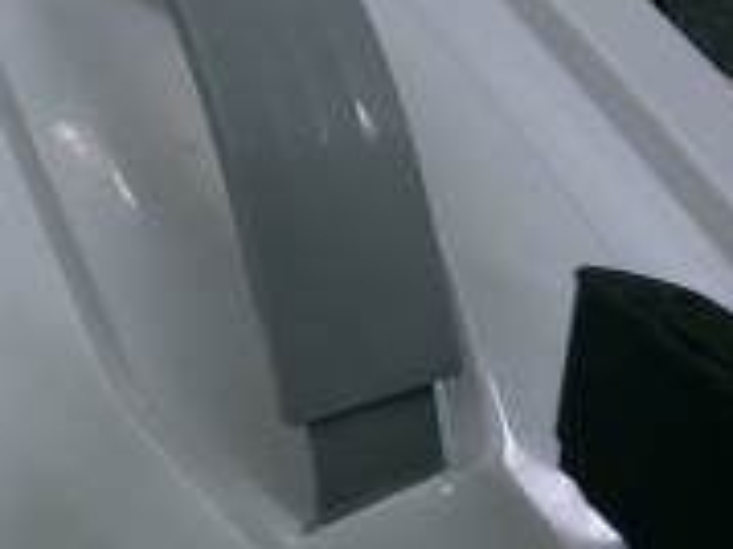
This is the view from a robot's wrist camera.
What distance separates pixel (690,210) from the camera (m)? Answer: 0.150 metres.
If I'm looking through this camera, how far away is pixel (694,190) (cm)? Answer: 14.9 centimetres.
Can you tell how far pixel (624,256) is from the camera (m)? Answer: 0.147 metres.
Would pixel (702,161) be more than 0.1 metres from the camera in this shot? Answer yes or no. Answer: Yes.
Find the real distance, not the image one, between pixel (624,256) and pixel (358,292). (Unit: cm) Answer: 5.7 centimetres.
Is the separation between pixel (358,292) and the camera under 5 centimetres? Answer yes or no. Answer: No.
